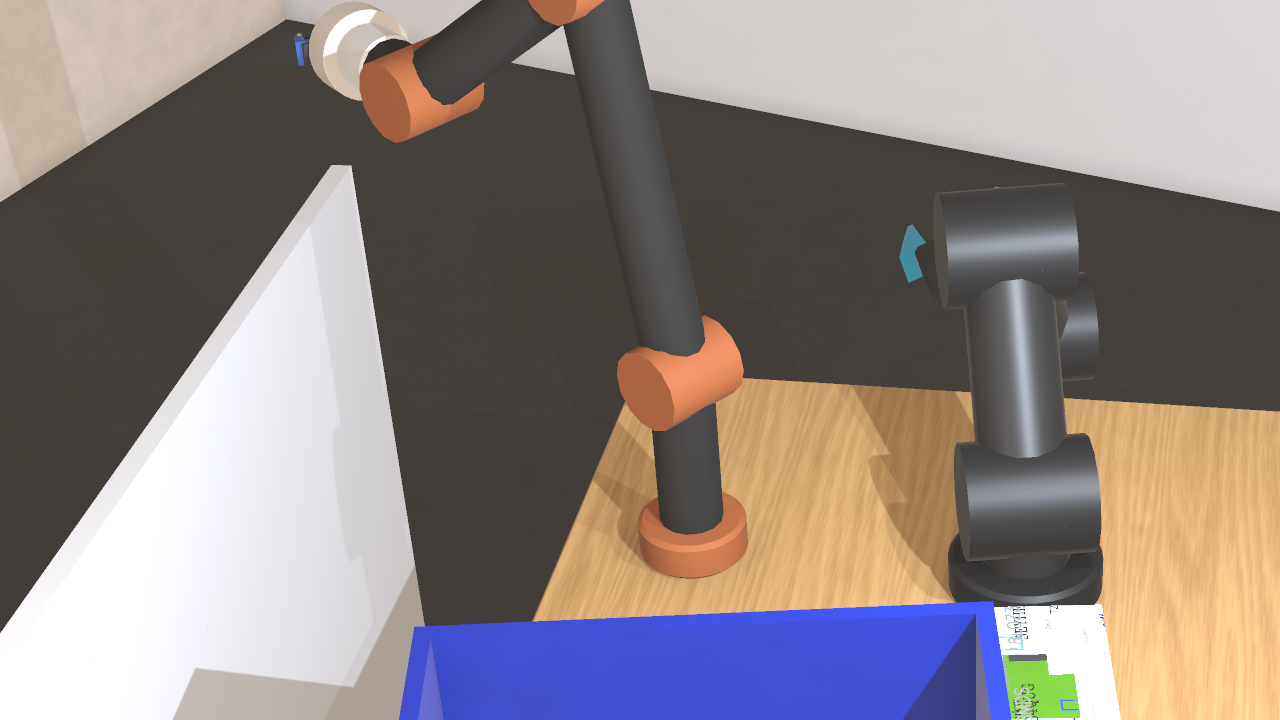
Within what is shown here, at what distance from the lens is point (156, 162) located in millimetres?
4518

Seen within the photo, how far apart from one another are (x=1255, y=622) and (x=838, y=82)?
2.55m

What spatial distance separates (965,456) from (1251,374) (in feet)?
6.03

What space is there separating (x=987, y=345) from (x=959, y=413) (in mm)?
299

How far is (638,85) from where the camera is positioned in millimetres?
1862

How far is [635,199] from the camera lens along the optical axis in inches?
74.39

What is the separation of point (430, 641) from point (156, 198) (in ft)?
9.48

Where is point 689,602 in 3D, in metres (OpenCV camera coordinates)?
(0.042, 0.205, 2.012)

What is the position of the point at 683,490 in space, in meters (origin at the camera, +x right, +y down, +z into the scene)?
(0.037, 0.110, 2.009)

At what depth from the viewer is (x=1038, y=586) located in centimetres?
193.8

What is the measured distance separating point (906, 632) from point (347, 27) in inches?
31.34

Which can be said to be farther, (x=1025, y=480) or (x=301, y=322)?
(x=301, y=322)

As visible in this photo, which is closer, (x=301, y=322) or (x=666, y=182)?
(x=666, y=182)

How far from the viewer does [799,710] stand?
65.90 inches

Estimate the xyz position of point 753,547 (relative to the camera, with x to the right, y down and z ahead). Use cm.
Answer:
(9.8, 16.3, 206.9)

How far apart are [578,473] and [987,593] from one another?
165.0cm

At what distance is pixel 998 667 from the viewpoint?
1575mm

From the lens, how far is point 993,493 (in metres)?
1.90

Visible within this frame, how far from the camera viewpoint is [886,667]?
64.99 inches

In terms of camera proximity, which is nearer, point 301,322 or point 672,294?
point 672,294

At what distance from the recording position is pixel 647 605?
2.01m
